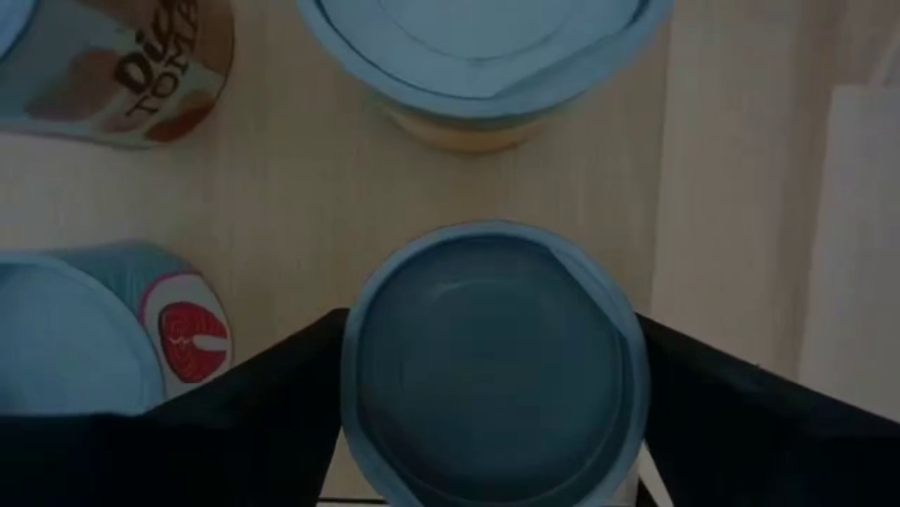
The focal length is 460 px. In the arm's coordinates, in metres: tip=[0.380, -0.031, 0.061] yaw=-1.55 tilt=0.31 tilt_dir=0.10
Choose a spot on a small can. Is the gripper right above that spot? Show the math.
Small can: pixel (491, 358)
Spot straight below the gripper: (495, 337)
Gap right in the picture ≈ -0.001 m
Gap up in the picture ≈ -0.001 m
Picture right, in the arm's axes = (cos(yaw), sin(yaw)) = (cos(-1.55), sin(-1.55)) = (0.021, -1.000)
Picture up, in the arm's axes = (-sin(yaw), cos(yaw)) = (1.000, 0.021)
Move = gap right × picture right + gap up × picture up = -0.001 × (0.021, -1.000) + (-0.001) × (1.000, 0.021) = (-0.001, 0.001) m
Target = tip + move = (0.380, -0.031) + (-0.001, 0.001) = (0.379, -0.030) m
Length of the move = √((-0.001)² + 0.001²) = 0.001 m
Lined up (within 0.02 m)? 0.001 < 0.02, so yes
